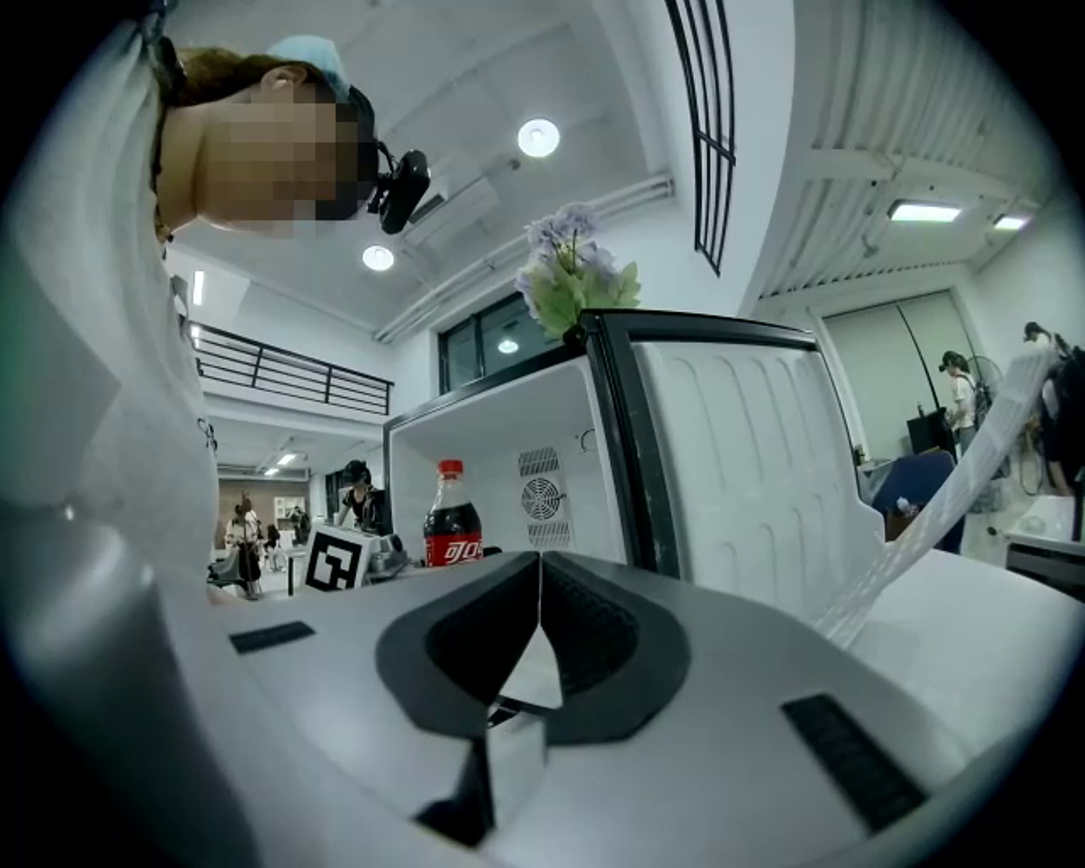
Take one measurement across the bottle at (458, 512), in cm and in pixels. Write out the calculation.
Real span: about 5.0 cm
Opposite edges: (428, 514), (476, 511)
Apparent span = sqrt((476 - 428)^2 + (514 - 511)^2) = 48 px
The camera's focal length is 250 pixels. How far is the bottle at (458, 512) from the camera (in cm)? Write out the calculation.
Distance from the camera = focal length * real span / apparent span = 250 * 5.0 / 48 = 26.0 cm
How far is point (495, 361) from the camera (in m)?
4.42
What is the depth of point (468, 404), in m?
0.35
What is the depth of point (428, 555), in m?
0.23
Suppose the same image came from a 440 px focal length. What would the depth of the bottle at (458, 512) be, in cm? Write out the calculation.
Distance from the camera = focal length * real span / apparent span = 440 * 5.0 / 48 = 45.8 cm
